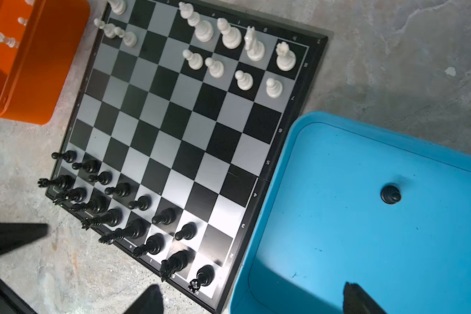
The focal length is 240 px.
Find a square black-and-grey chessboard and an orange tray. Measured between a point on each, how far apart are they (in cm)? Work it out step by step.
Square black-and-grey chessboard: pixel (166, 127), depth: about 27.3 cm
Orange tray: pixel (21, 71), depth: about 29.8 cm
Gap in the image plane: about 20.1 cm
Depth gap = 29.8 - 27.3 = 2.5 cm
Total distance = sqrt(gap in the image plane^2 + depth gap^2) = sqrt(20.1^2 + 2.5^2) = 20.3 cm
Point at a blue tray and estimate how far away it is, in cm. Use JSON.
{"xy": [381, 264], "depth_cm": 21.7}
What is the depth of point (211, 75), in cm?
25.4
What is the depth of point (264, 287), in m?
0.246
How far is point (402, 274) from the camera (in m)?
0.213
